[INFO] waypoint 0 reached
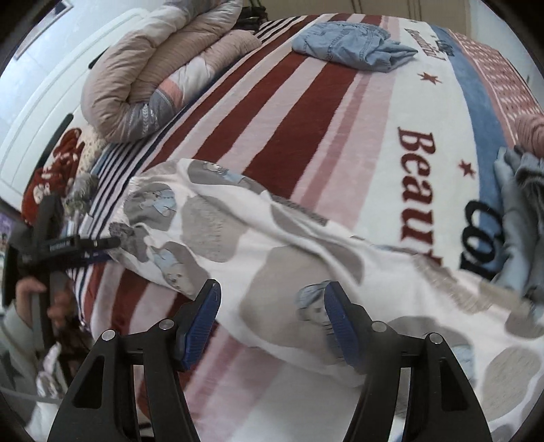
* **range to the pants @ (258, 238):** 19.5 centimeters
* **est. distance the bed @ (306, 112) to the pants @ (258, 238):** 20.8 centimeters
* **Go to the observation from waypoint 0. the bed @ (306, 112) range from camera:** 27.2 centimeters
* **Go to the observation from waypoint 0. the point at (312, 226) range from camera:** 19.4 centimeters
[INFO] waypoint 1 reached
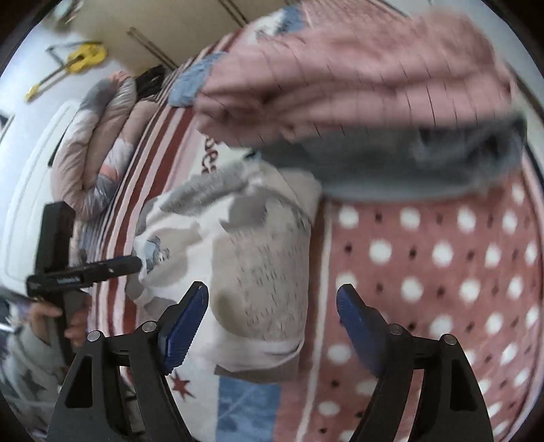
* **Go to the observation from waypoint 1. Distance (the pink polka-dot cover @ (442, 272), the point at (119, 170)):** 90.0 centimeters
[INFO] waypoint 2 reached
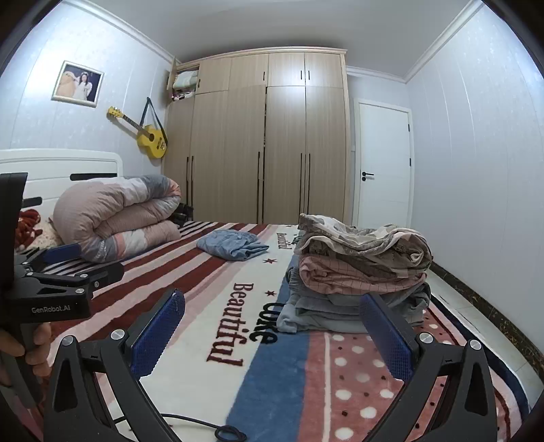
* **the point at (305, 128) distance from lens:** 190.4 centimeters
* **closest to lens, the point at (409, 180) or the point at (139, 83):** the point at (139, 83)
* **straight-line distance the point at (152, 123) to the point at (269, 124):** 136.2 centimeters
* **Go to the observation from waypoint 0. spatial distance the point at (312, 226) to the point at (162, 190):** 21.4 centimeters
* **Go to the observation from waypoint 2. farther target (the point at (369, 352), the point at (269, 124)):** the point at (269, 124)
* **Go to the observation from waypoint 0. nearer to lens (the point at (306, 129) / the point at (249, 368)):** the point at (249, 368)
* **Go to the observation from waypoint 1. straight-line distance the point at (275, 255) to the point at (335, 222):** 7.5 centimeters
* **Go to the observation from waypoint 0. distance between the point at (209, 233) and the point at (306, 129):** 18.4 centimeters
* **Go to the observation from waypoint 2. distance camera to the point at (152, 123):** 190.6 centimeters
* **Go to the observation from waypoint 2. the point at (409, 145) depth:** 220.0 centimeters
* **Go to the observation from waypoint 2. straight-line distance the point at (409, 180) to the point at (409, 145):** 48.2 centimeters
